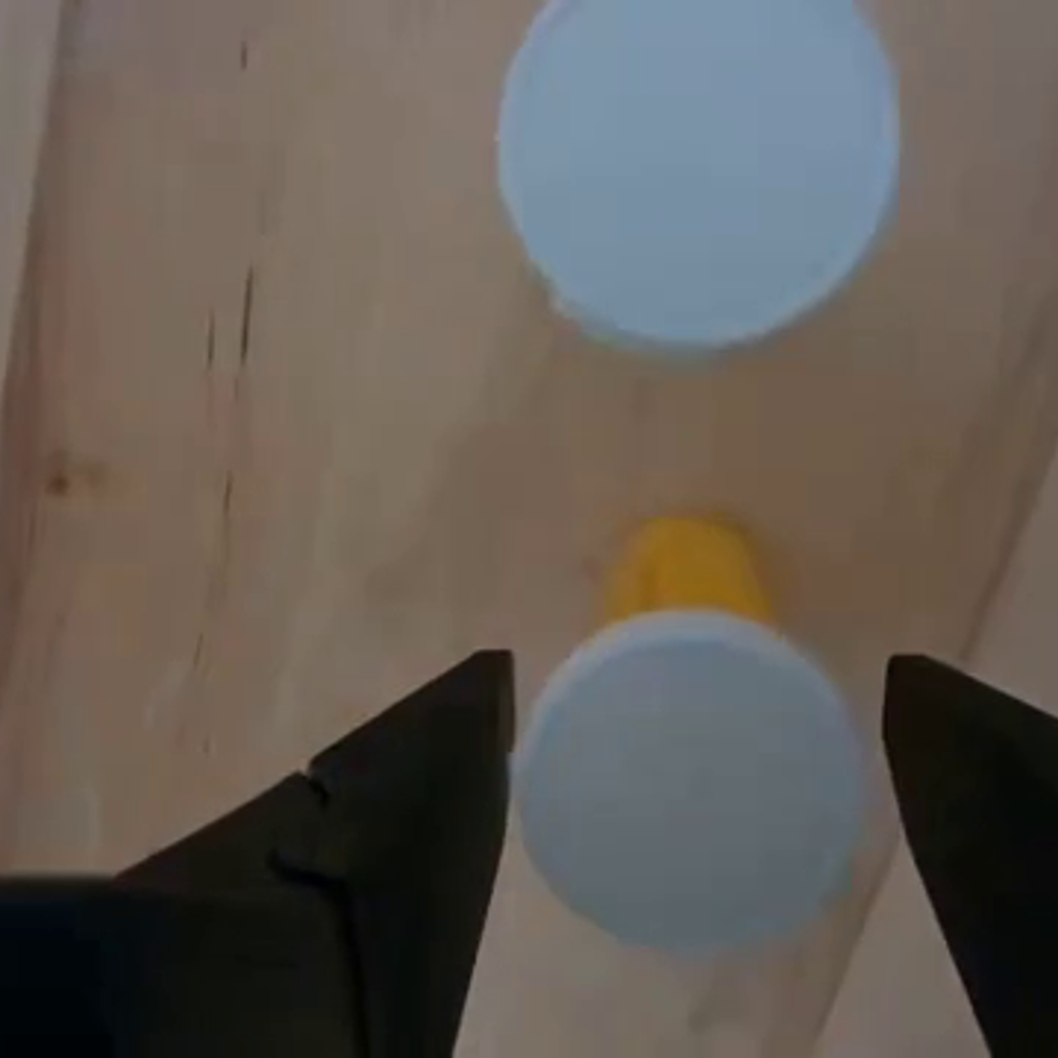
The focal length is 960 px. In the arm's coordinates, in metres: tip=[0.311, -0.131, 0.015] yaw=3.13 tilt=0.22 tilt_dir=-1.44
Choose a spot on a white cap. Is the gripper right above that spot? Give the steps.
White cap: at (692, 750)
Spot straight below the gripper: (712, 703)
Offset right in the image ≈ -0.003 m
Offset up in the image ≈ 0.006 m, after correcting for the viewing angle (in raw pixels, the point is below the landing spot)
Image right, in the arm's axes = (cos(yaw), sin(yaw)) = (cos(3.13), sin(3.13)) = (-1.000, 0.012)
Image up, in the arm's axes = (-sin(yaw), cos(yaw)) = (-0.012, -1.000)
Move = offset right × image right + offset up × image up = -0.003 × (-1.000, 0.012) + 0.006 × (-0.012, -1.000) = (0.003, -0.006) m
New position = tip + move = (0.311, -0.131) + (0.003, -0.006) = (0.314, -0.137) m
Distance to move = √(0.003² + (-0.006)²) = 0.007 m
Lined up (within 0.02 m)? 0.007 < 0.02, so yes
